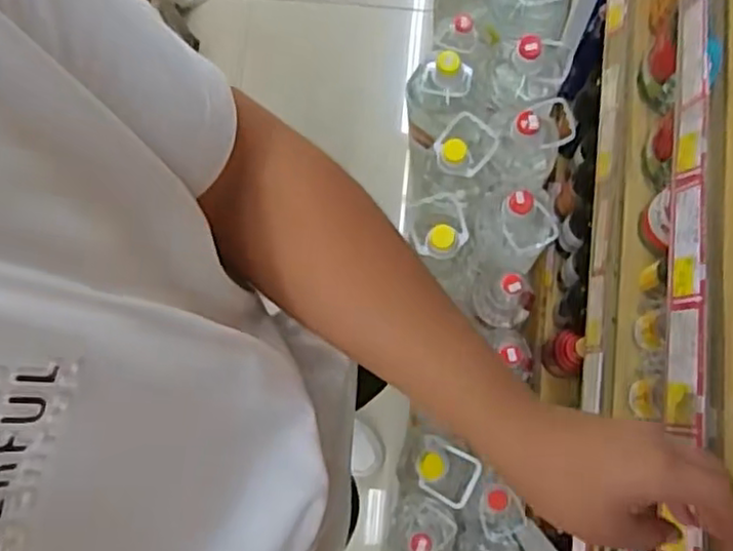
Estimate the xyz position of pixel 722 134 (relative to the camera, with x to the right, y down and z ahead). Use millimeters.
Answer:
(294, -116, 538)

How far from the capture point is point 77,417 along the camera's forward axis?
261 millimetres

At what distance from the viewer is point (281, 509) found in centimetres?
36.3

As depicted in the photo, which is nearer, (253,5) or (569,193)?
(569,193)

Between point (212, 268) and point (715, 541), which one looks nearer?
point (212, 268)

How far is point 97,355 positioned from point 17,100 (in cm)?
9.2

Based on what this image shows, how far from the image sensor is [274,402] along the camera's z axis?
1.235 feet

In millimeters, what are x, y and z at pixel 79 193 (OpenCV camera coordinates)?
(-102, -30, 256)

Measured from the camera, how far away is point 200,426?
32.8 centimetres

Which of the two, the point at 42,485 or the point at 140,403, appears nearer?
the point at 42,485

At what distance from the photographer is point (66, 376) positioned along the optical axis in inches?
9.84

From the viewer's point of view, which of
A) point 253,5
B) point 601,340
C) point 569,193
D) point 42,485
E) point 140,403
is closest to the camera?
point 42,485

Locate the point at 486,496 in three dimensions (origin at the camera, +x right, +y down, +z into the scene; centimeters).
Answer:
(21.2, 38.6, 119.3)

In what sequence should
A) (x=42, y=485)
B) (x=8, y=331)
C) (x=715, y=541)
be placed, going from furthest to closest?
(x=715, y=541) > (x=42, y=485) > (x=8, y=331)

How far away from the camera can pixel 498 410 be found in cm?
40.0

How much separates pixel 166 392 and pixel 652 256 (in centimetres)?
62.2

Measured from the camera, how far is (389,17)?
163.4 centimetres

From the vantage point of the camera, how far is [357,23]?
64.87 inches

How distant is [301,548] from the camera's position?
0.374 meters

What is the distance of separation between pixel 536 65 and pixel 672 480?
107.9cm

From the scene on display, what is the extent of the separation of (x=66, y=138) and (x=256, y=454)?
18.5 centimetres

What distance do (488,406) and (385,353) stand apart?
0.069 metres

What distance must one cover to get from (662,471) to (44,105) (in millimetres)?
344
